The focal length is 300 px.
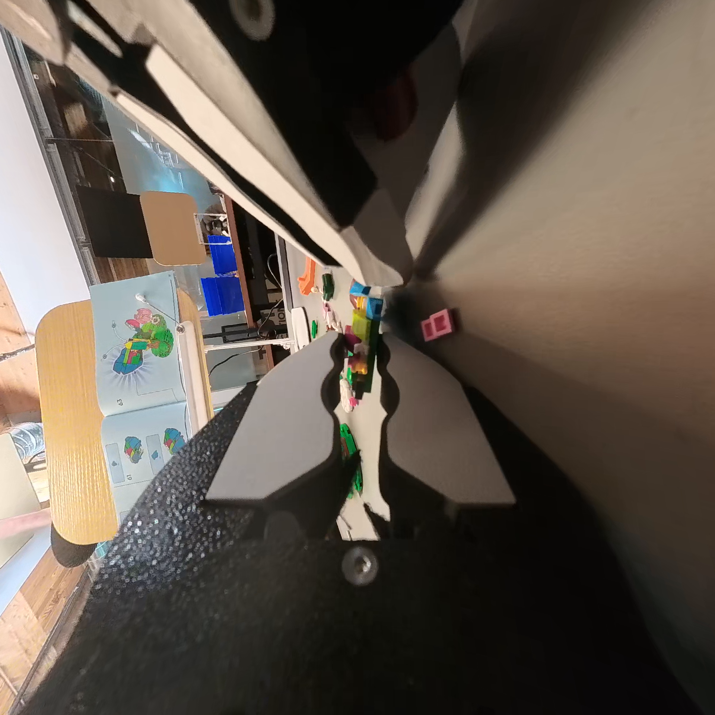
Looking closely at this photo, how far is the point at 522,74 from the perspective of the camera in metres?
0.07

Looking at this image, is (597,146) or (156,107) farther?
(156,107)

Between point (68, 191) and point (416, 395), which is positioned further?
point (68, 191)

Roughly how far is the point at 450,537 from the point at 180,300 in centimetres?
48.8

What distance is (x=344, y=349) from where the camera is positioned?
0.417ft

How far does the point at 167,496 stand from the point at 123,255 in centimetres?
173.0

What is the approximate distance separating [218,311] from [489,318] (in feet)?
5.93

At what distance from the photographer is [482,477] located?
0.223 ft

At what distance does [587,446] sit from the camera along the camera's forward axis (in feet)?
0.21

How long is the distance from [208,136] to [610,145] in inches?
3.05

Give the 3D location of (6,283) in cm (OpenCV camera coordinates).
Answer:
(-343.1, -72.2, 292.9)

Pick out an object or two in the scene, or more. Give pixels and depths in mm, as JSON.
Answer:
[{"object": "open instruction booklet", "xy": [143, 348], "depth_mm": 429}]

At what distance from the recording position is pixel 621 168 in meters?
0.05

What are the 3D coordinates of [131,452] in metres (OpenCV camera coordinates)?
(-0.310, 0.130, 0.412)

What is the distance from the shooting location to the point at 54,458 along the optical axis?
0.42 metres

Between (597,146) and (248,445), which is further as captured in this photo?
(248,445)

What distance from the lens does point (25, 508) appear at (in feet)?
1.99

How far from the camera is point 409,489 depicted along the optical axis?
0.07m
